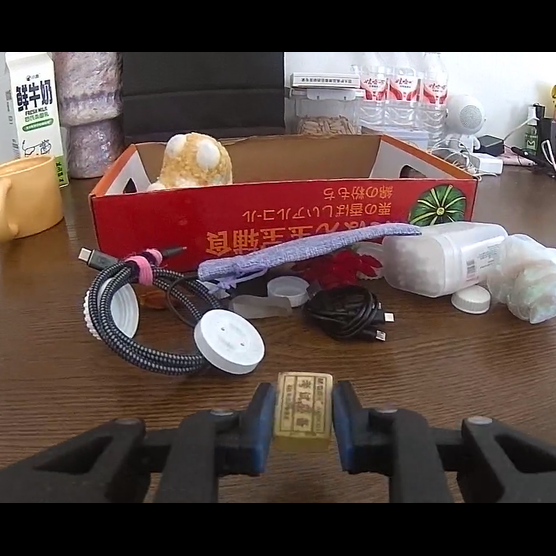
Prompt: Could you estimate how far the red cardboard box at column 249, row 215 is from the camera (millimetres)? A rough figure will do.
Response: The red cardboard box at column 249, row 215 sits about 333 millimetres away.

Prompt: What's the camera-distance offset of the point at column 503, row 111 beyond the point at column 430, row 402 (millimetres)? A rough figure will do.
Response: Something like 580 millimetres.

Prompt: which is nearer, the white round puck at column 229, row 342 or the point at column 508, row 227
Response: The white round puck at column 229, row 342, I think.

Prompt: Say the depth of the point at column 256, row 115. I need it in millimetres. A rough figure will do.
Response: Depth: 649 millimetres.

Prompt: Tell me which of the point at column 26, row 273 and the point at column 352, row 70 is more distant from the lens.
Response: The point at column 352, row 70 is deeper.

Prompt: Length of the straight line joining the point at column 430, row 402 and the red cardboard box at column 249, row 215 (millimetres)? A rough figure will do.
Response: Approximately 195 millimetres.

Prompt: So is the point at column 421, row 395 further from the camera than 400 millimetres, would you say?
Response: No

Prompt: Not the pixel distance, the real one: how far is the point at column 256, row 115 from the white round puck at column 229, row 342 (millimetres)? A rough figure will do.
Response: They're about 506 millimetres apart.

